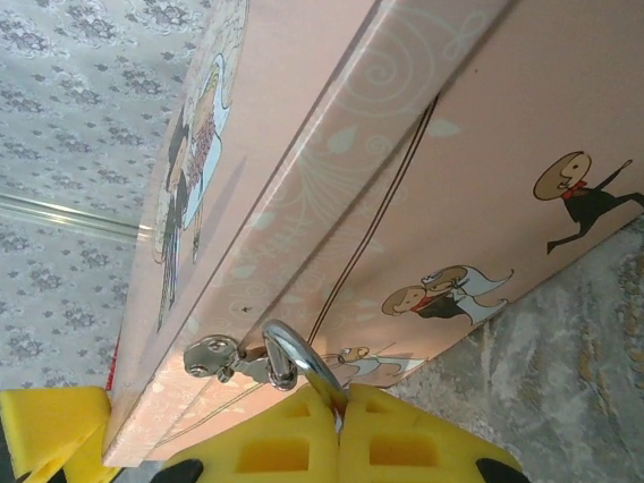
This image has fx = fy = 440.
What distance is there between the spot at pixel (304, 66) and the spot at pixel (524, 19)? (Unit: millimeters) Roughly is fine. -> Approximately 37 mm
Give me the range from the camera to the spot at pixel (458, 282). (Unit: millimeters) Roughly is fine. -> Approximately 110 mm
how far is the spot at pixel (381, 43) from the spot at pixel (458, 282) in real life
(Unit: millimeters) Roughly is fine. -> Approximately 68 mm
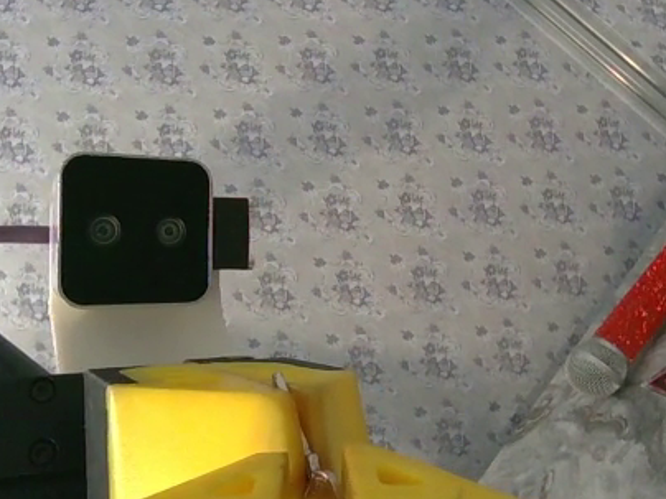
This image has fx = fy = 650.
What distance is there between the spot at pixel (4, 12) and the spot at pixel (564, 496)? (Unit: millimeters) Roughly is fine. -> Approximately 753 mm
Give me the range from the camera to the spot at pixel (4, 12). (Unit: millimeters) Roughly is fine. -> Approximately 701 mm
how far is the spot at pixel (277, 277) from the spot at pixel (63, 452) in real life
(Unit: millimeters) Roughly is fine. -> Approximately 569 mm
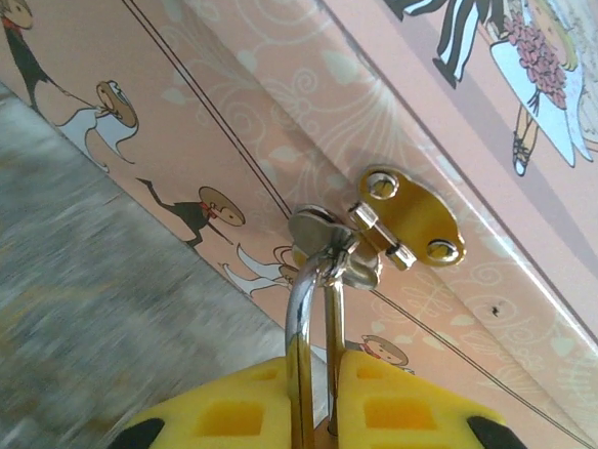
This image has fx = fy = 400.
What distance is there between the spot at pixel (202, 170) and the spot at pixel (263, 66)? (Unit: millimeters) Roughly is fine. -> Approximately 36 mm
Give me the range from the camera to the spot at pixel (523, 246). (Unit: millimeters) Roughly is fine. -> Approximately 69 mm
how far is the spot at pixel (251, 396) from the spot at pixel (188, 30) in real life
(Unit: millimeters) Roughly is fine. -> Approximately 63 mm
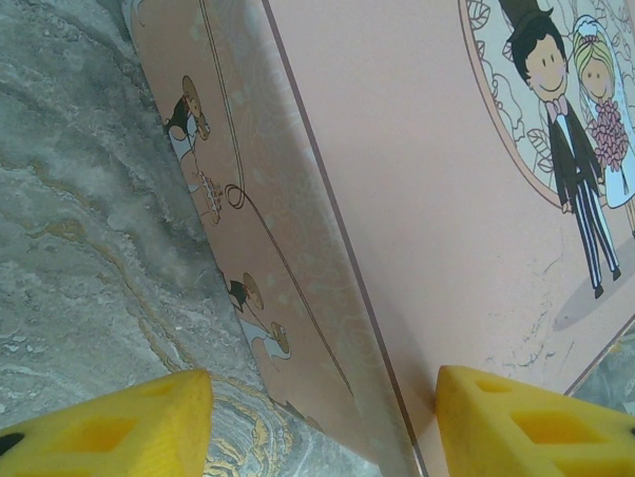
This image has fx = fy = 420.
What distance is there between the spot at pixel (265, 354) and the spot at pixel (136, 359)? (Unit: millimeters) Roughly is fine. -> Approximately 43 mm
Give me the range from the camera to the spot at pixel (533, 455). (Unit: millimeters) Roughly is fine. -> Approximately 57 mm
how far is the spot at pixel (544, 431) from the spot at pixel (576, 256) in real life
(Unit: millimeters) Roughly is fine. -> Approximately 81 mm
